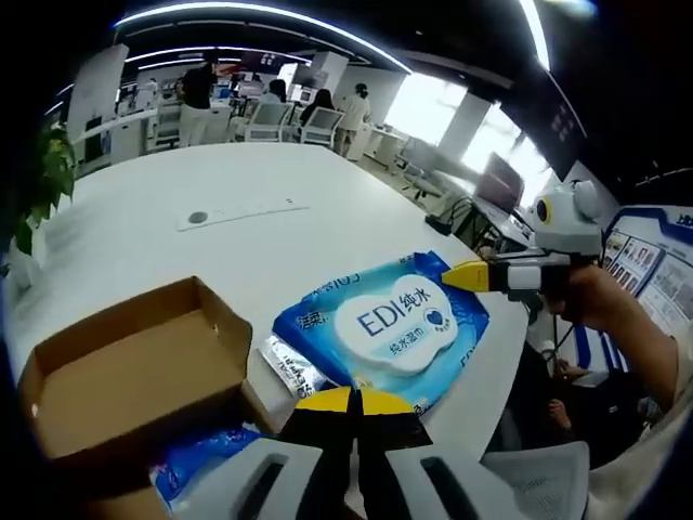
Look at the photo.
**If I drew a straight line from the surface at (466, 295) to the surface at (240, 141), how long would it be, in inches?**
Roughly 103.5 inches.

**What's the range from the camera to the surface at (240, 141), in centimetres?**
It's roughly 186.8 centimetres from the lens.

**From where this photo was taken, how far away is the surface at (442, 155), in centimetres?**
Close to 363.5 centimetres.

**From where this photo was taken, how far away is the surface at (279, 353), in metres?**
Somewhere near 0.241 metres.

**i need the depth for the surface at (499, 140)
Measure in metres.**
Its depth is about 2.943 metres.

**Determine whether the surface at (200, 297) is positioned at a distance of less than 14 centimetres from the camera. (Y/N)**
N

